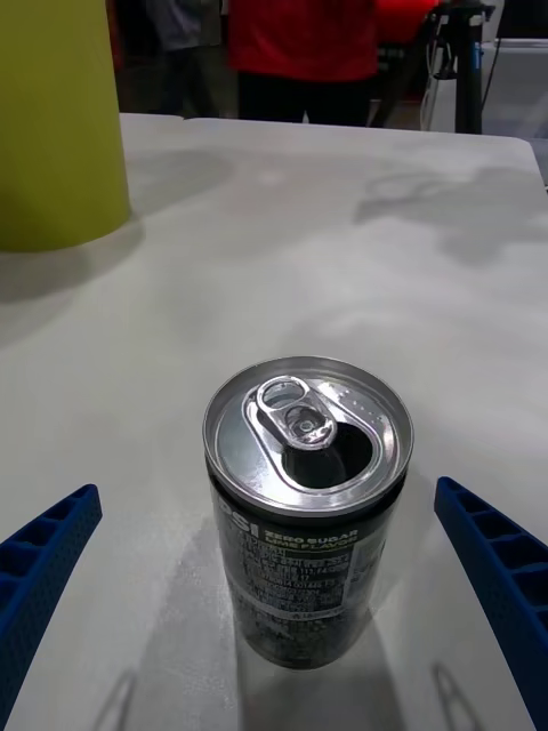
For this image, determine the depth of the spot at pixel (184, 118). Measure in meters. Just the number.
0.858
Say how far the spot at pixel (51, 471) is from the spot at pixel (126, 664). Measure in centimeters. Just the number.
10.6
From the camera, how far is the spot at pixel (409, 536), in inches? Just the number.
7.8
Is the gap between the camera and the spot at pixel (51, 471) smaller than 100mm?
nope
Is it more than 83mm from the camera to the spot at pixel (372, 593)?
yep
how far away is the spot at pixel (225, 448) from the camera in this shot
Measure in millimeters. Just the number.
109
